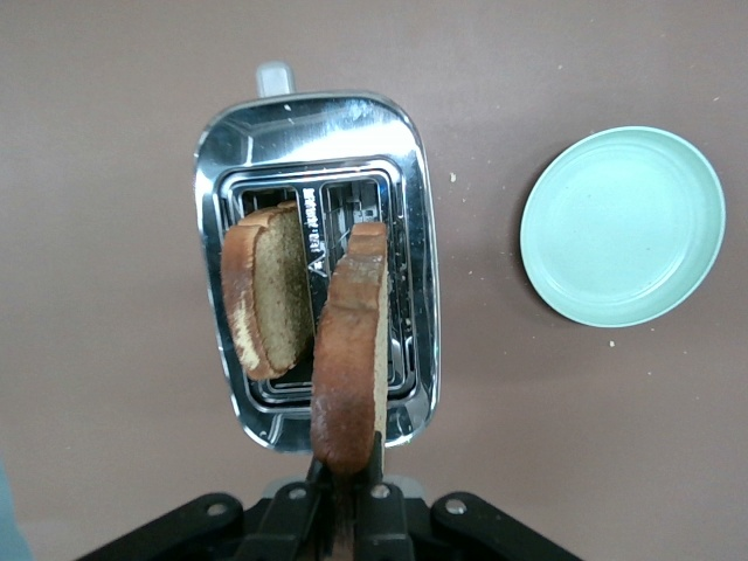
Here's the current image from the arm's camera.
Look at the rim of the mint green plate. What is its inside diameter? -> 18.9 centimeters
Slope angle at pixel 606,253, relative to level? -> 1°
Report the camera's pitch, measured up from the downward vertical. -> 13°
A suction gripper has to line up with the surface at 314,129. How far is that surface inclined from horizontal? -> 3°
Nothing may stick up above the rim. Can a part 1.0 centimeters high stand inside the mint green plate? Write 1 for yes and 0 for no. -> 1
